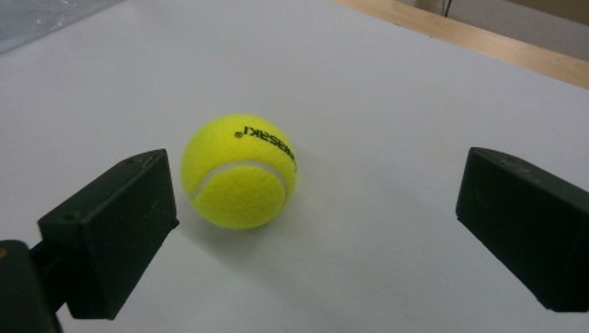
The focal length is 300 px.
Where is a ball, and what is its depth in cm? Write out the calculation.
Position in the image: (239, 171)
Edges: (181, 171), (296, 171)
Span in pixels = 296 - 181 = 115 px
Actual span ~ 6.2 cm
Distance from the camera = focal length * actual span / span in pixels = 300 * 6.2 / 115 = 16.2 cm
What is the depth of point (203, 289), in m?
0.17
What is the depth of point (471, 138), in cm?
24.8
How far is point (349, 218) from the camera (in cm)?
20.1
